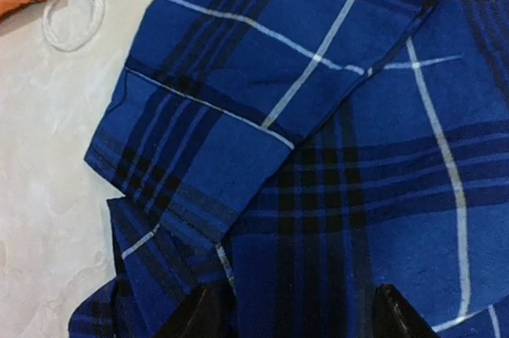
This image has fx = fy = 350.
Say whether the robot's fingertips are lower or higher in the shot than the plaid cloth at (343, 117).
lower
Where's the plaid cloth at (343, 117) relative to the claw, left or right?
right
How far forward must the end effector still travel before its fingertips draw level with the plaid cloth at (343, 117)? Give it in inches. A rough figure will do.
around 3 inches
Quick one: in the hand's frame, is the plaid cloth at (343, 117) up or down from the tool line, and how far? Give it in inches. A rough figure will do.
1 inch up
